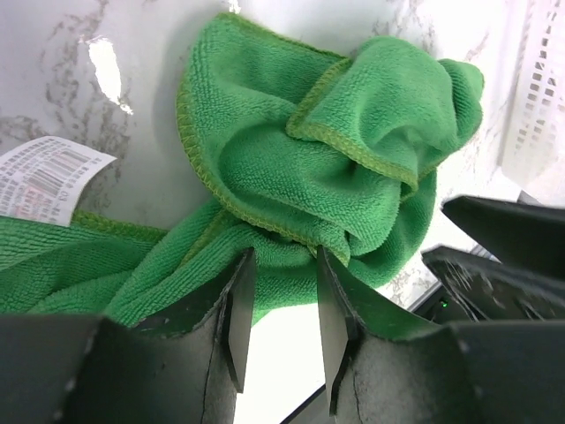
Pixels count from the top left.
**Tell me how far into the scene the spot at pixel 305,243 sits, measured from the camera. No need to be exact. Tell me briefly.**
144 millimetres from the camera.

**How far away does the spot at pixel 135,18 sit from the point where this was shot? No need to be exact. Tell me briefly.**
Roughly 106 millimetres.

**Camera distance of the spot at pixel 149,329? No need to be exact. Tell me briefly.**
It's 68 millimetres away.

**Estimate depth: the spot at pixel 425,116. No need to be exact. Tell me briefly.**
Estimated at 148 millimetres.

**Depth reading at the spot at pixel 136,302? No need to be exact. Tell me briefly.**
Roughly 118 millimetres from the viewpoint.

**How far do you reckon the spot at pixel 135,18 is from the spot at pixel 101,191? No need to be exact. Tell me briefly.**
The distance is about 58 millimetres.

**Estimate depth: the spot at pixel 101,191. No need to be exact. Tell me briefly.**
It's about 122 millimetres away.

